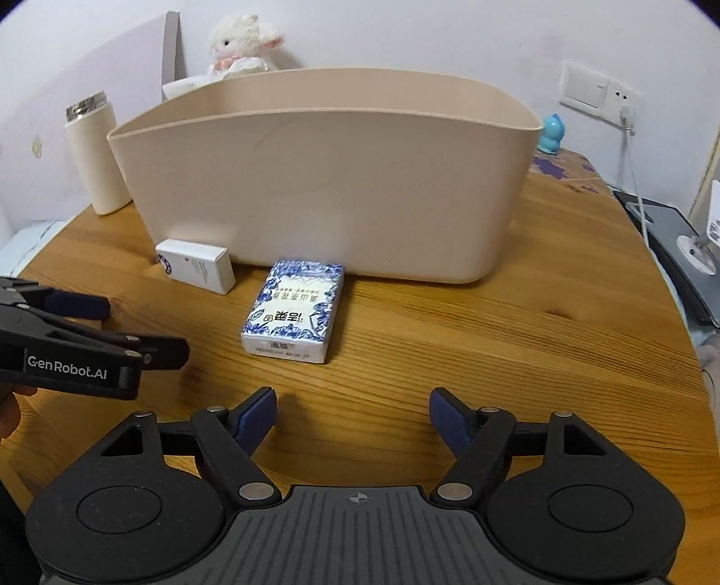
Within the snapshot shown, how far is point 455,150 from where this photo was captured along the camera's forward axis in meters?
0.140

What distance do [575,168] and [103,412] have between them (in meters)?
0.634

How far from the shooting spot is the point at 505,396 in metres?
0.170

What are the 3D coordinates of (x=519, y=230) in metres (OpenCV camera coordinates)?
(0.149, -0.081, 0.278)

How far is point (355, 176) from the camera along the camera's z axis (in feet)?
0.523

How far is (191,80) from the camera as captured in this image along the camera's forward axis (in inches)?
15.60

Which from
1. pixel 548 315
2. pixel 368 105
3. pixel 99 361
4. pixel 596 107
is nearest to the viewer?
pixel 99 361

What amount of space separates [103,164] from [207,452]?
390mm

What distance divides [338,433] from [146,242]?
0.844 ft

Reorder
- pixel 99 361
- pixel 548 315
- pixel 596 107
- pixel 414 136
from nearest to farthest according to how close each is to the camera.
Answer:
pixel 99 361, pixel 414 136, pixel 548 315, pixel 596 107

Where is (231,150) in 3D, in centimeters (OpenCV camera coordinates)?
(-6.7, -8.8, 15.3)

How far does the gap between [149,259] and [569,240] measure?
39.1 cm

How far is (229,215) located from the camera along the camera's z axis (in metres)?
0.191

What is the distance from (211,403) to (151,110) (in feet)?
0.816

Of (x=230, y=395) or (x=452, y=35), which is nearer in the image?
(x=230, y=395)

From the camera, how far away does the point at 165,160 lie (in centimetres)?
16.1

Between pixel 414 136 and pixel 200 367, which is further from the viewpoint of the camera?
pixel 200 367

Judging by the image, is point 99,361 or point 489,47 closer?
point 99,361

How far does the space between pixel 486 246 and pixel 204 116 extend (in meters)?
0.301

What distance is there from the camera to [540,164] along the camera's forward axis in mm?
402

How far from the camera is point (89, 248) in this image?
0.276 m

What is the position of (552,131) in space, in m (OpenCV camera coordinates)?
(0.311, -0.298, 0.414)

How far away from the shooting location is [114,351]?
0.326 feet
